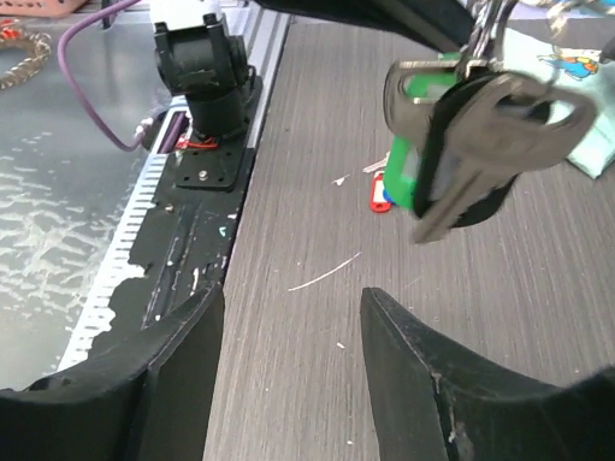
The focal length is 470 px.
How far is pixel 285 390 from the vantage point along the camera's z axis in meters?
0.384

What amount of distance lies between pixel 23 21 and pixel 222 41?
54.7cm

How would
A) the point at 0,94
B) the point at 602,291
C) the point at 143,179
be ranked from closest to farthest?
1. the point at 602,291
2. the point at 143,179
3. the point at 0,94

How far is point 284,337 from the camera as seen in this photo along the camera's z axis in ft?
1.355

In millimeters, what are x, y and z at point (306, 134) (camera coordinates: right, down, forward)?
(-2, -115, 569)

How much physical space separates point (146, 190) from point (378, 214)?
10.22 inches

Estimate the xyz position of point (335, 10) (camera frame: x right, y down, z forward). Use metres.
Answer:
(0.008, -0.065, 0.141)

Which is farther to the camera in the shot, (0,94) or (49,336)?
(0,94)

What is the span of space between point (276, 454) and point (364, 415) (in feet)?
0.242

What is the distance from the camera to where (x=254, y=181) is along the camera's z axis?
0.529 meters

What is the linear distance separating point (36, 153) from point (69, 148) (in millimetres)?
42

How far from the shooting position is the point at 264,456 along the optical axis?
354mm

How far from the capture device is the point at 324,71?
25.30 inches

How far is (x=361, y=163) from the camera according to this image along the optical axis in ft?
1.749

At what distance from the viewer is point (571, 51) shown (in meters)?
0.587

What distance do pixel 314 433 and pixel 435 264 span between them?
0.189 m

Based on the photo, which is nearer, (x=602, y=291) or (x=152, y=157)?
(x=602, y=291)

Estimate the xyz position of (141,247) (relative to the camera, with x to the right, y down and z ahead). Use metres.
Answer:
(-0.171, 0.017, 0.482)

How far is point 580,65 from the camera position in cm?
55.1

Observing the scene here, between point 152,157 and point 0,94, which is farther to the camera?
point 0,94

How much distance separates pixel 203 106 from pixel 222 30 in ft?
0.310

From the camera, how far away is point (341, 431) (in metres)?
0.362

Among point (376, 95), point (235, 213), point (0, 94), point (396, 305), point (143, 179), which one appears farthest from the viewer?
point (0, 94)
